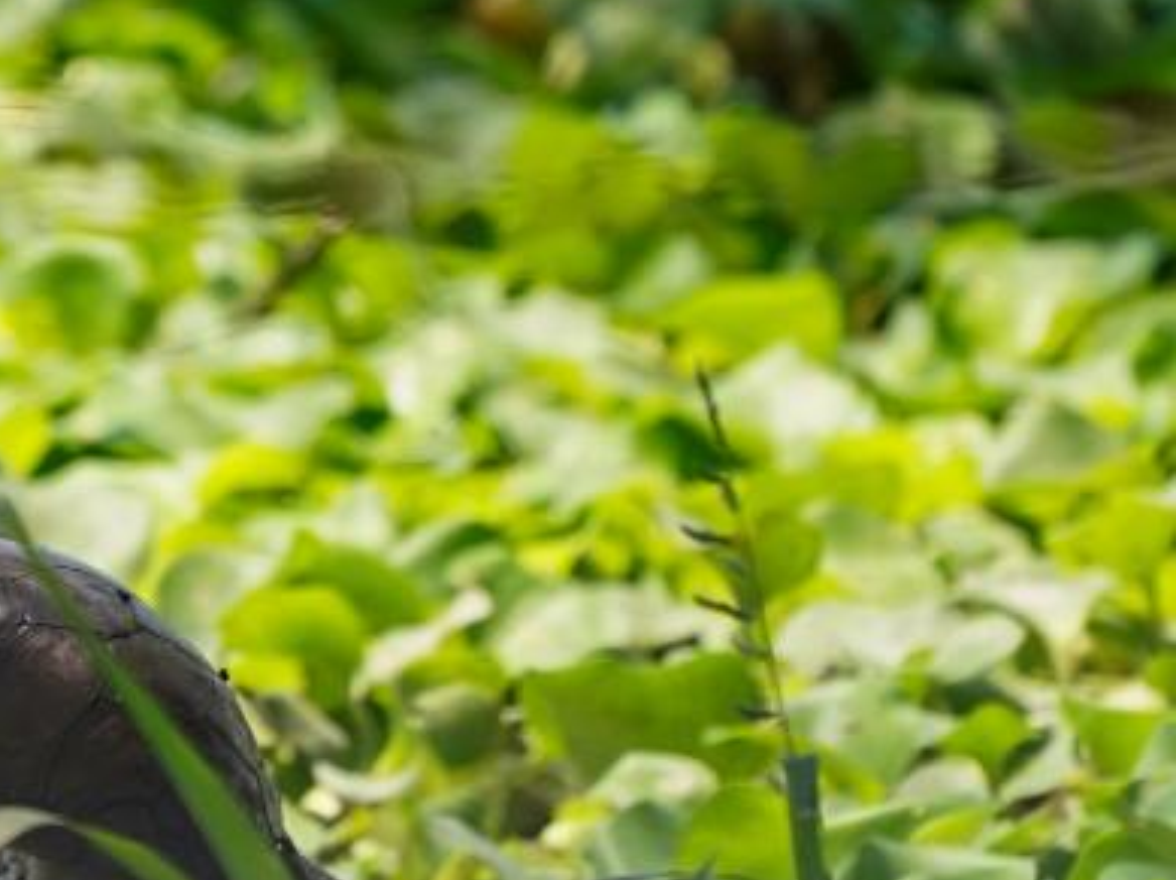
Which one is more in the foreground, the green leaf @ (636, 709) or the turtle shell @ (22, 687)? The turtle shell.
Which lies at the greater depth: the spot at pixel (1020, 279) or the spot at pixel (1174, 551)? The spot at pixel (1020, 279).
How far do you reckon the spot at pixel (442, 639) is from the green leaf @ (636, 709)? 0.15 metres.
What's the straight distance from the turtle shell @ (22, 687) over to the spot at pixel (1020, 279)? 1.59 metres.
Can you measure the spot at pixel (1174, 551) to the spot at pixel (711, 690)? 0.35 metres.
